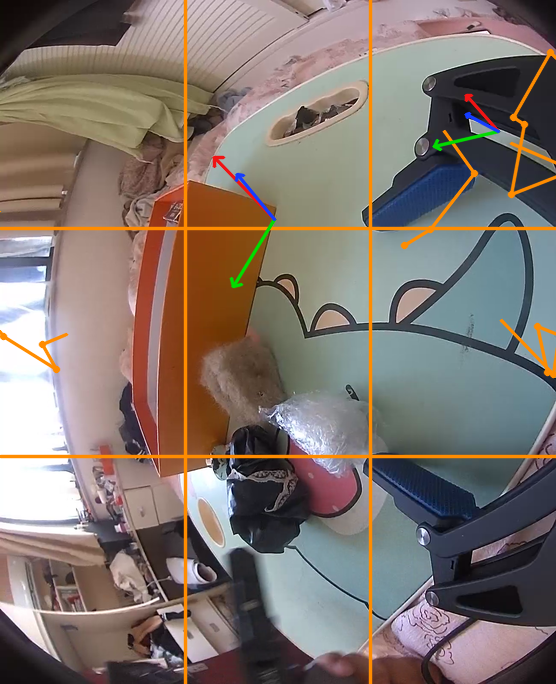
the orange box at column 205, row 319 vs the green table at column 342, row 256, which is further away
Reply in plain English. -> Measured from the camera, the farther of the orange box at column 205, row 319 and the green table at column 342, row 256 is the orange box.
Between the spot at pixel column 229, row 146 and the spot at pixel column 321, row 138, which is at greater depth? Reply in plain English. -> Of the spot at pixel column 229, row 146 and the spot at pixel column 321, row 138, the more remote from the camera is the spot at pixel column 229, row 146.
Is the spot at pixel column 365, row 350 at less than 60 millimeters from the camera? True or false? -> False
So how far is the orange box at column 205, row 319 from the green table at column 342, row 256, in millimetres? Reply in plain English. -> A straight line from the orange box at column 205, row 319 to the green table at column 342, row 256 would be 102 millimeters long.
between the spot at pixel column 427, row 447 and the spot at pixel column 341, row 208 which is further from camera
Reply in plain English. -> In terms of distance to the camera, between the spot at pixel column 427, row 447 and the spot at pixel column 341, row 208 the larger belongs to the spot at pixel column 341, row 208.
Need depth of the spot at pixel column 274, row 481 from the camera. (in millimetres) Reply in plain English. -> The scene depth at the spot at pixel column 274, row 481 is 152 millimeters.
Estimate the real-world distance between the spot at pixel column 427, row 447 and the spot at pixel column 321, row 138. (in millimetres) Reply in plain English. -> The distance of the spot at pixel column 427, row 447 from the spot at pixel column 321, row 138 is about 198 millimeters.
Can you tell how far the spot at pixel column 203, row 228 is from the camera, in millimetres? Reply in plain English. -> From the look of it, the spot at pixel column 203, row 228 is 147 millimeters from the camera.
